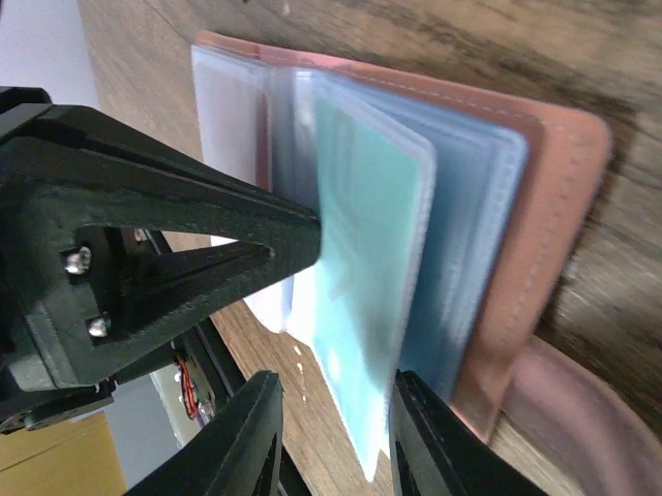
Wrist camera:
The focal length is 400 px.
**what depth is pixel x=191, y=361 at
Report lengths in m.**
About 0.344 metres.

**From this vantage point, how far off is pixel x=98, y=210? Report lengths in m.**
About 0.088 metres.

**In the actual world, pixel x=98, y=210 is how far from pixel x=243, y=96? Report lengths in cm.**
About 5.5 centimetres.

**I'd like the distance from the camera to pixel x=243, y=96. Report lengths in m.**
About 0.121 metres.

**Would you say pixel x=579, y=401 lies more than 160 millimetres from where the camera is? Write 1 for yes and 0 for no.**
0

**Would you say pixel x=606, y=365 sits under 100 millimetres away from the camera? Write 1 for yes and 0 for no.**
1

